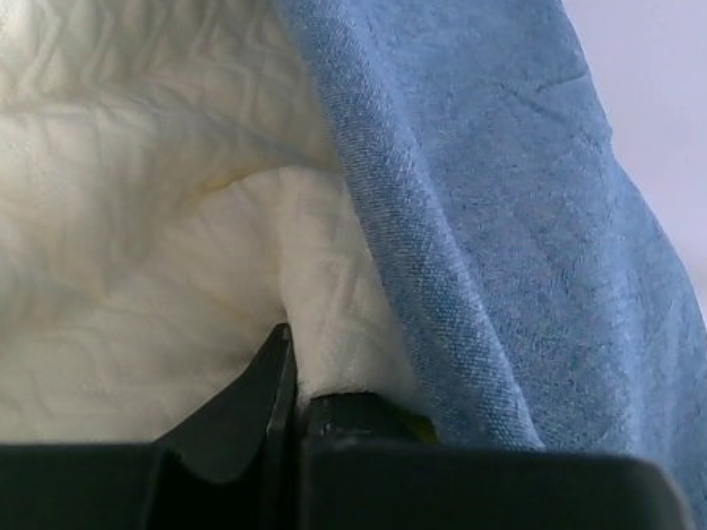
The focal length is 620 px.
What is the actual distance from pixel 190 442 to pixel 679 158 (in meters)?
0.687

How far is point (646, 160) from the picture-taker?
662mm

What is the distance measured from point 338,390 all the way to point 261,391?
0.013 m

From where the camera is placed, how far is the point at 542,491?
1.27 inches

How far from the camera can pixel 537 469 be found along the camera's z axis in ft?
0.109

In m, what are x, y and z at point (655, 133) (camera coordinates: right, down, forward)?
(0.309, -0.135, 0.641)

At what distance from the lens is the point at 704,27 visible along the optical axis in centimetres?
56.6

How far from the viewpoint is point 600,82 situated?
0.628m

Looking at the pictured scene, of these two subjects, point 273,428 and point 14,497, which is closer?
point 14,497

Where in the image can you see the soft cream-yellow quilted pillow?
(37, 204)

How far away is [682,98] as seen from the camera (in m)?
0.610

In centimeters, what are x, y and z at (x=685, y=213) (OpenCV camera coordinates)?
(36.4, -5.6, 68.7)

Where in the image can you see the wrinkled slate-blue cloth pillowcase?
(510, 204)

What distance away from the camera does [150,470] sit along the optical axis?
0.124 feet

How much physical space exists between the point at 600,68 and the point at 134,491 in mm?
669

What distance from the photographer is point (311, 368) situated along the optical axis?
0.358ft

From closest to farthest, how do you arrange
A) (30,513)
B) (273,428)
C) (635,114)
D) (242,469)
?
(30,513) < (242,469) < (273,428) < (635,114)

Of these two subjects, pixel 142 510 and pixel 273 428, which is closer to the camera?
pixel 142 510
